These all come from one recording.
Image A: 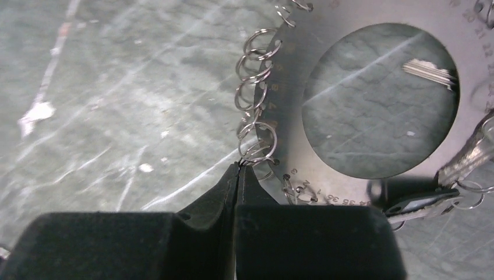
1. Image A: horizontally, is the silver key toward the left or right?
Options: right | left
right
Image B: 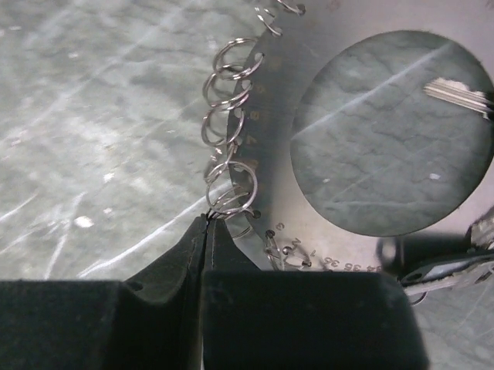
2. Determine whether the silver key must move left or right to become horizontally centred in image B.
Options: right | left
left
